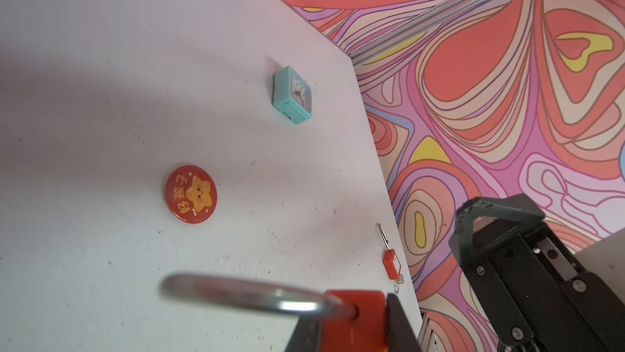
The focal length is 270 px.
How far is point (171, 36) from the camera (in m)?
0.28
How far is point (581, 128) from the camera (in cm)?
62.6
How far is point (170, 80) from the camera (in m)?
0.26
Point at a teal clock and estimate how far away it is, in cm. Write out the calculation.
Pixel: (291, 88)
Edge pixels: (274, 78), (311, 115)
Size in the image = √((311 - 274)² + (115 - 78)²) = 52 px
Actual size ≈ 7.6 cm
Distance from the camera = focal length · actual size / size in the image = 270 · 7.6 / 52 = 39.5 cm
